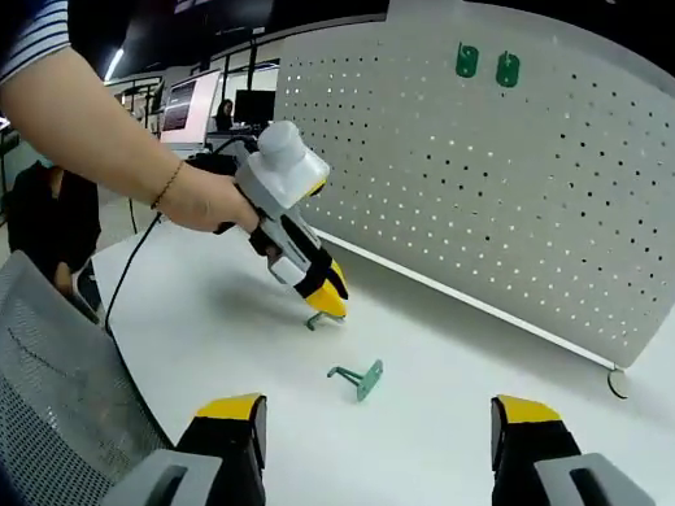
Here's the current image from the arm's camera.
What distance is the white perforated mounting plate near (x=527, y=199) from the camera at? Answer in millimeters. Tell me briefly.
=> Around 257 mm.
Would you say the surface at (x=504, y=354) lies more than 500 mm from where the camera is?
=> No
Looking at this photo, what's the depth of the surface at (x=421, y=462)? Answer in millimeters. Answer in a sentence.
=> It's roughly 163 mm from the lens.
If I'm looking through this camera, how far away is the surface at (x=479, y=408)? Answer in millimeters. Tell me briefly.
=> Around 206 mm.
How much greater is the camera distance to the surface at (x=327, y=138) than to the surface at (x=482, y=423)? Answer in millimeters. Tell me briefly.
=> By about 223 mm.
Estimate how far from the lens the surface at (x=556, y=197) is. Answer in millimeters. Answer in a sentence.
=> It's roughly 232 mm from the lens.
